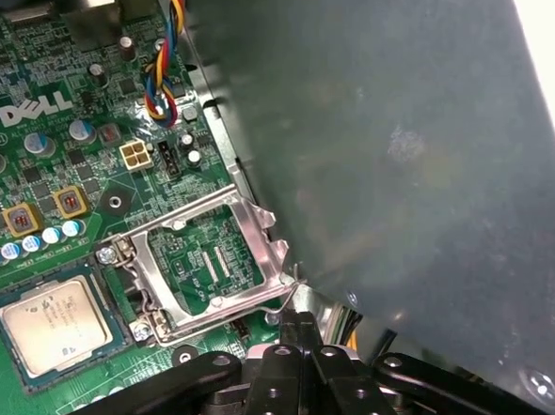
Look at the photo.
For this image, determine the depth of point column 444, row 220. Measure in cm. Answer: Roughly 6 cm from the viewpoint.
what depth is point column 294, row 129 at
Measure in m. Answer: Roughly 0.10 m.
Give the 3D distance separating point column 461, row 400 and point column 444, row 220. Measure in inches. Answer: Estimated: 2 in.
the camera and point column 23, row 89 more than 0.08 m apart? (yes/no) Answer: yes
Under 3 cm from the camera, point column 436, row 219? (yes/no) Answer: no
